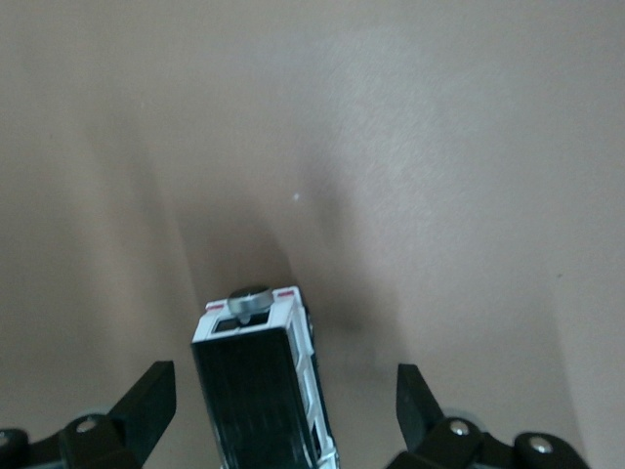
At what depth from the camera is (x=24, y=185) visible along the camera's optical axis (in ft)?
0.681

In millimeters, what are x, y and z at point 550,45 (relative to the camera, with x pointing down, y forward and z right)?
(-96, 189, 119)

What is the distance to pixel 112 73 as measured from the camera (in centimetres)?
19.9

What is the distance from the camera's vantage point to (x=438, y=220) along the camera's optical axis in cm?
20.2

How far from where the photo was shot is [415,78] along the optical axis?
19.3 centimetres

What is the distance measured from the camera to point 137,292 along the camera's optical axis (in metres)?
0.213

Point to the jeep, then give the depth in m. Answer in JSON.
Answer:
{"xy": [260, 377], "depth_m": 0.166}

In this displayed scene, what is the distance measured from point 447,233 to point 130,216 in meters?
0.173

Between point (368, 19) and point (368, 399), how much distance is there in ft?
0.673

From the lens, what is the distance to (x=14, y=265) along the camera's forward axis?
213 mm

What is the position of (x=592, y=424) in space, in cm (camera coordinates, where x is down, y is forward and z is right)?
(10.7, 21.2, 15.7)

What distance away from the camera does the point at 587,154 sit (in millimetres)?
195

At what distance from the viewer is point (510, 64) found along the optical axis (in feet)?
0.626

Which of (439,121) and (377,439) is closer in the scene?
(439,121)

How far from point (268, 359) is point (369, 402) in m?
0.083

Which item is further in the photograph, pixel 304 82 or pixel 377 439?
pixel 377 439

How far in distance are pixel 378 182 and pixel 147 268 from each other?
0.136 metres
